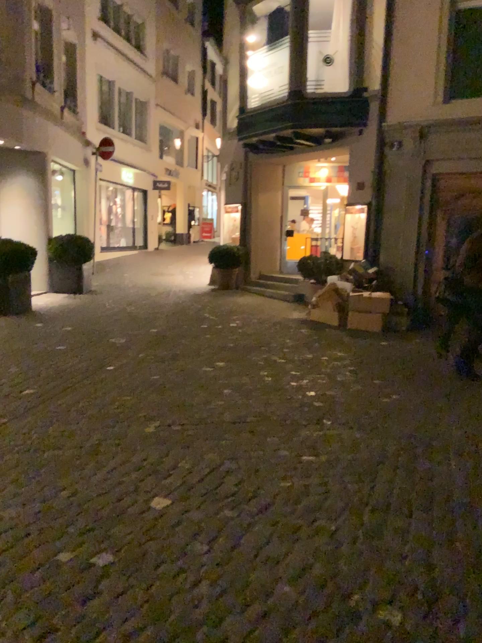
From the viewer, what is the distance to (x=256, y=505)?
2.70 m

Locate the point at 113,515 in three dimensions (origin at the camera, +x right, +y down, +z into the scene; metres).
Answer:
(-0.62, 0.97, 2.56)

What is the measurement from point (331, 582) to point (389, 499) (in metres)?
0.83

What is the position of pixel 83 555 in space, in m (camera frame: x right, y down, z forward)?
(-0.67, 1.02, 2.24)

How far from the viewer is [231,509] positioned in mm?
2645

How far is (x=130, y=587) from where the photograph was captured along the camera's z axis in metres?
2.05

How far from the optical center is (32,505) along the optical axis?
264 centimetres

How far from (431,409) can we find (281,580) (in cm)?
273

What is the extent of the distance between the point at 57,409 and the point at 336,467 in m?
2.14

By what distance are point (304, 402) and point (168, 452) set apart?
152cm

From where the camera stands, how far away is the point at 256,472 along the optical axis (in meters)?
3.08

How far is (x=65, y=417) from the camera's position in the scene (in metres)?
3.87

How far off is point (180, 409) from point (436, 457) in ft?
6.18

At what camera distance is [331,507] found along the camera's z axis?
8.89 feet

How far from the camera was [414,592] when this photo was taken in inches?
82.4

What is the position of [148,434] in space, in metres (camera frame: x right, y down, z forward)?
(-0.62, 0.82, 3.60)

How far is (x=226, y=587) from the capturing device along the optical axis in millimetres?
2068
